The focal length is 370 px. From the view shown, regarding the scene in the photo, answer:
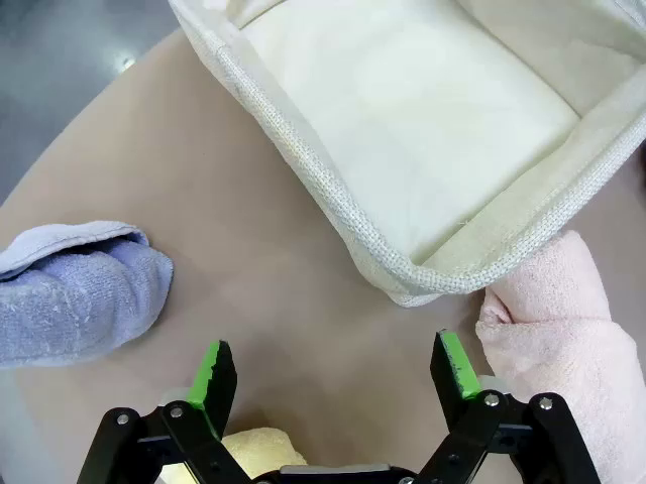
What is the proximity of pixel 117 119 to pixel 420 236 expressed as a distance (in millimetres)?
284

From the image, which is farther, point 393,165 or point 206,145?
point 206,145

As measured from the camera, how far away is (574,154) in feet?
0.417

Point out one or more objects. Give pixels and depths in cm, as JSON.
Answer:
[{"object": "pink roll", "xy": [562, 334], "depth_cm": 14.6}, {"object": "lavender-blue folded towel", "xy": [76, 290], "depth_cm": 16.5}]

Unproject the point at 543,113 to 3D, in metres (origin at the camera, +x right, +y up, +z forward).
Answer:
(0.170, 0.102, 0.231)

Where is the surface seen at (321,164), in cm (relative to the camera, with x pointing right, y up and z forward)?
(0.0, 2.6, 11.7)

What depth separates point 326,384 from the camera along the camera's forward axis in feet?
0.785

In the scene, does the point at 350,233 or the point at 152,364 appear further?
the point at 152,364

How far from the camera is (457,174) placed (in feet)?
0.771

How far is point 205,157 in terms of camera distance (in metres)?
0.271

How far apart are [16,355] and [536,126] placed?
35.2cm

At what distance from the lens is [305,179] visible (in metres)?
0.123

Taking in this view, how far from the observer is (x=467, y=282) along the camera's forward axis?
0.103m

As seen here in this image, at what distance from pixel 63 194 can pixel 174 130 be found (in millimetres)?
138

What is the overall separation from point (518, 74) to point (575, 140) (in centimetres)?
13.2

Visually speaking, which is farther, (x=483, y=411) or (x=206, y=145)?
(x=206, y=145)

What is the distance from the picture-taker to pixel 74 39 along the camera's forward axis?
149.2 cm

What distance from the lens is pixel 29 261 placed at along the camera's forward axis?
0.148m
